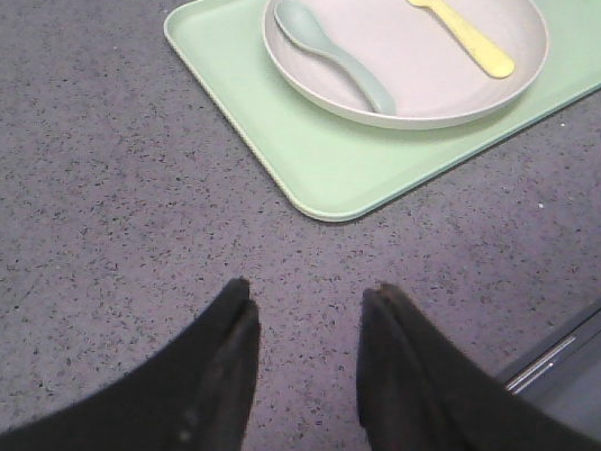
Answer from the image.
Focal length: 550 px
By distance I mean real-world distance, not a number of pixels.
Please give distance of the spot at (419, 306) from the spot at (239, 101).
20.6cm
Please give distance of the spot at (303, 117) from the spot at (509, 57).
17.0cm
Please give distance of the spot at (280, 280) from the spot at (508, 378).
13.6cm
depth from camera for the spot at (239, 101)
41.7cm
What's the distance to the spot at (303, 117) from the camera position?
40.6cm
